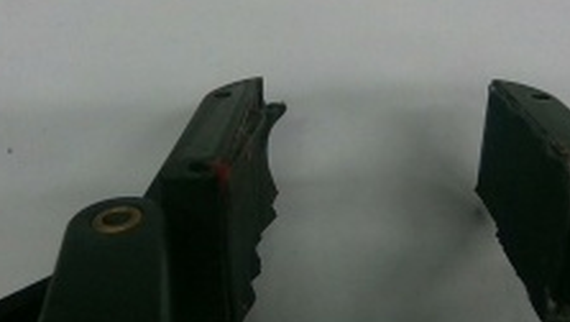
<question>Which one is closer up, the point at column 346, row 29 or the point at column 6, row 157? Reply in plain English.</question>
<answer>The point at column 6, row 157 is closer to the camera.</answer>
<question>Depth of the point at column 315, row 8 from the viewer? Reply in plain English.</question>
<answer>Approximately 131 millimetres.</answer>
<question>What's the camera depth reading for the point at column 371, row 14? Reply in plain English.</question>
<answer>The depth is 131 millimetres.</answer>
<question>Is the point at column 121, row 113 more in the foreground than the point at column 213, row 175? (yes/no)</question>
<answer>No.</answer>
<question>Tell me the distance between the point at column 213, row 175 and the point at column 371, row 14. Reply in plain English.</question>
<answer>It comes to 77 millimetres.</answer>
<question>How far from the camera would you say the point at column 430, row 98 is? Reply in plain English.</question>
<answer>120 millimetres, roughly.</answer>
